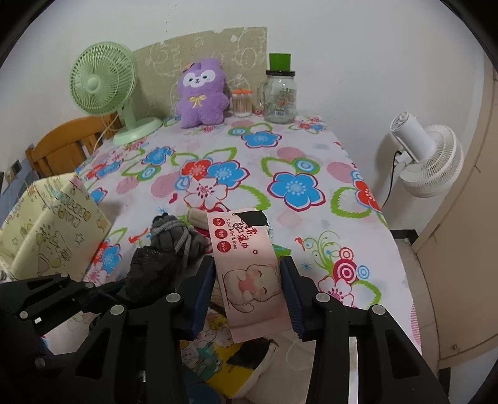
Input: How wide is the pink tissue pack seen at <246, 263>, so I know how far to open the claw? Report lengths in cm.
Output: 3.8 centimeters
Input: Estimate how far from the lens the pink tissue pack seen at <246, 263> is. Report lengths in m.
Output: 0.115 meters
